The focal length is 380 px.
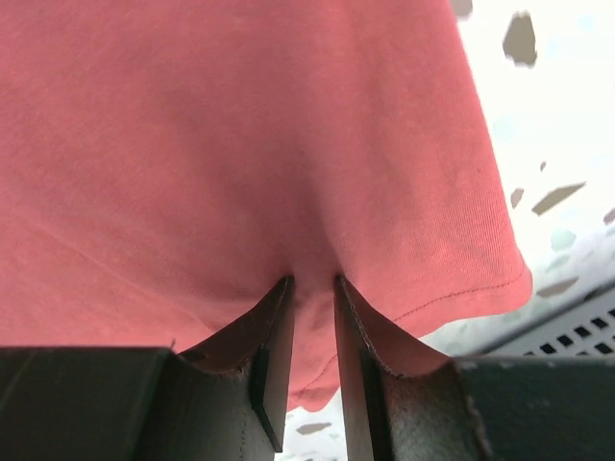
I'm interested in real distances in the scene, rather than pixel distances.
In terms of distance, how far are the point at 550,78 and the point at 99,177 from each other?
14.8 cm

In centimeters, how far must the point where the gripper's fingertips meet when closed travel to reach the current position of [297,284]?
0.9

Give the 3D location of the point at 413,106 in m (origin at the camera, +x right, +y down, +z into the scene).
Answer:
(0.031, -0.041, 0.120)

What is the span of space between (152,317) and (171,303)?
0.011 meters

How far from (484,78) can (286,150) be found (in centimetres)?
6.7

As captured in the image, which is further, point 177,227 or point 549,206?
point 549,206

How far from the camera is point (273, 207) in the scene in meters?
0.131

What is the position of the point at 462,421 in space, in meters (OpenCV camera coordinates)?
(0.012, 0.015, 0.031)

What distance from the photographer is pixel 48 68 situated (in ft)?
0.301

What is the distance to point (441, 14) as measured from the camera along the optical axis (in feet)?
0.332

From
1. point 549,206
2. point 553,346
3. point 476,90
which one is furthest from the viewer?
point 553,346

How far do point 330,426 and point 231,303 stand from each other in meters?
0.138

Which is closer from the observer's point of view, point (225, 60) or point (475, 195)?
point (225, 60)

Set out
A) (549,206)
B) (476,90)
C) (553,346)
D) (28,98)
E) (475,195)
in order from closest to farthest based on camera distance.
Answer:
(28,98)
(476,90)
(475,195)
(549,206)
(553,346)

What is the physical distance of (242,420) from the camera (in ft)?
0.191

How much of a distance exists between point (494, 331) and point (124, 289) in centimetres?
20.0

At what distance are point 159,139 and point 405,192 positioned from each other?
0.086 m

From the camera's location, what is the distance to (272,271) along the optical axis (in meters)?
0.147

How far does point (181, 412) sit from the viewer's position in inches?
1.38

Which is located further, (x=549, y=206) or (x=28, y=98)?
(x=549, y=206)

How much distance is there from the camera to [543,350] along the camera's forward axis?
0.687 feet

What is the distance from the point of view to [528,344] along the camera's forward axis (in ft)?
0.706

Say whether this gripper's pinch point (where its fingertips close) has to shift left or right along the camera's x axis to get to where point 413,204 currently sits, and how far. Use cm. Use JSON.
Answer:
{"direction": "right", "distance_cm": 3.9}

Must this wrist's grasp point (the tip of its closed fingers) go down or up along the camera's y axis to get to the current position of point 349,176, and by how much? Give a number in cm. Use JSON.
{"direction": "up", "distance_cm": 3.9}

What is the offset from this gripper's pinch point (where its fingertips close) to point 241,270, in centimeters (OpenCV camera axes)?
(-2.6, -0.5, -0.7)

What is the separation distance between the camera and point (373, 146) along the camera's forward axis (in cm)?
12.7

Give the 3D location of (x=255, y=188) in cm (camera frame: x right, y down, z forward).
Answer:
(-2.0, -1.6, 12.5)
